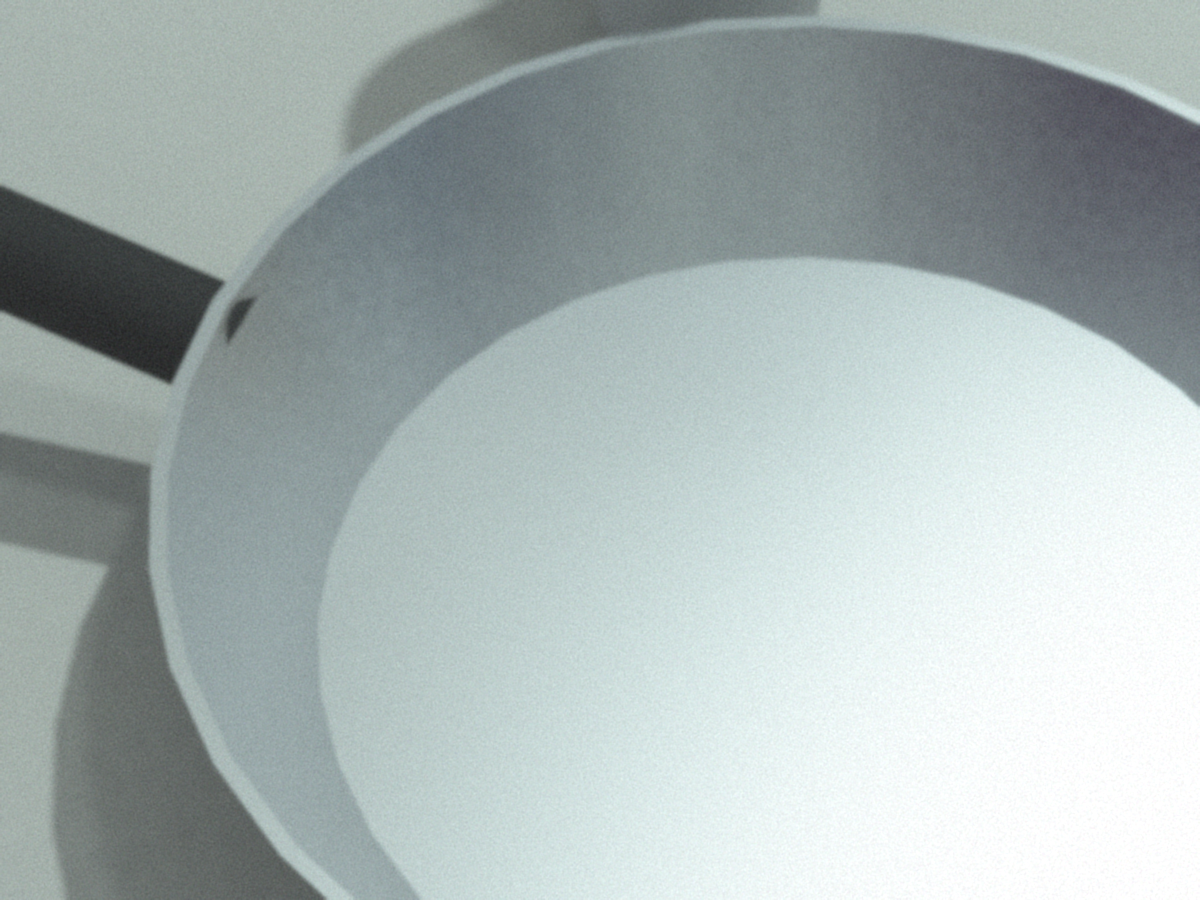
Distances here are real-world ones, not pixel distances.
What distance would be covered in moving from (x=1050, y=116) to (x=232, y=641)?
0.20m

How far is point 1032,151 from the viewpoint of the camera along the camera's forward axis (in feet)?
2.07

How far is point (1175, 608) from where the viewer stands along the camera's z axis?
591mm

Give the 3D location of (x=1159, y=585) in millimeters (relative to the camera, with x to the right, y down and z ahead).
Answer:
(104, 25, 595)

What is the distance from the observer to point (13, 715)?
576mm

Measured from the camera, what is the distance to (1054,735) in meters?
0.57

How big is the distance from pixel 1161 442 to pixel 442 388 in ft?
0.46

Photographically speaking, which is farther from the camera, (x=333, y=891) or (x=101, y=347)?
(x=101, y=347)

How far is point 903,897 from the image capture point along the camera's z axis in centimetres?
55.0

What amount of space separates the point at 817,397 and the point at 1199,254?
0.08 meters

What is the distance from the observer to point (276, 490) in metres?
0.58

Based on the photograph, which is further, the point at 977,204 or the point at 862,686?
the point at 977,204

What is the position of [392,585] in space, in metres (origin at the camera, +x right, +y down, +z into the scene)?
(-0.038, 0.025, 0.592)

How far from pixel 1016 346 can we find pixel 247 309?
0.15m

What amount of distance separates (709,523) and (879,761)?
0.06 m

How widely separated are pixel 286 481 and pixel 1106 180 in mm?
172

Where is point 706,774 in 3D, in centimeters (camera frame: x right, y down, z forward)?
(1.9, 5.7, 56.6)

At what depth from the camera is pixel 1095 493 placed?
0.61 metres

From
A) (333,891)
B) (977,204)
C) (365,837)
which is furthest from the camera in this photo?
(977,204)

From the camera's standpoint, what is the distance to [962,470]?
0.61 m

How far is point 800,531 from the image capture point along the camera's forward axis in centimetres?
60.1

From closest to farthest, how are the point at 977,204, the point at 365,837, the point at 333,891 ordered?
the point at 333,891, the point at 365,837, the point at 977,204

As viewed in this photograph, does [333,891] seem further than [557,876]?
No
